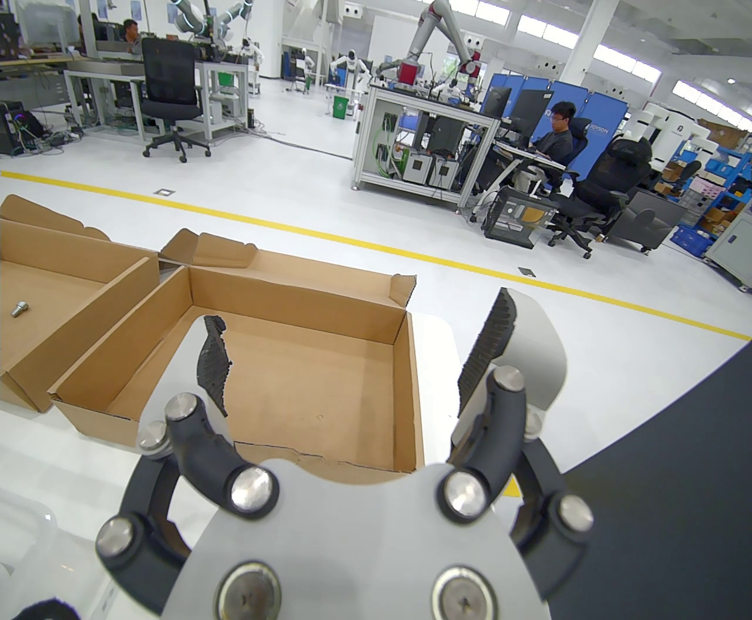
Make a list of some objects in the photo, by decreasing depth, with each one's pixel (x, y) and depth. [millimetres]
green trash bin: [340, 103]; 5183 mm
blue partition panel: [606, 113]; 4242 mm
black computer monitor: [496, 100]; 2771 mm
black office chair: [598, 199]; 2524 mm
black office chair: [169, 65]; 2361 mm
black computer monitor: [529, 108]; 2243 mm
open cardboard box: [322, 379]; 358 mm
metal bolt: [509, 378]; 81 mm
metal bolt: [181, 405]; 79 mm
metal bolt: [153, 435]; 76 mm
metal bolt: [573, 511]; 61 mm
metal bolt: [116, 535]; 56 mm
metal bolt: [251, 489]; 56 mm
metal bolt: [465, 495]; 55 mm
metal bolt: [252, 591]; 44 mm
metal bolt: [459, 593]; 44 mm

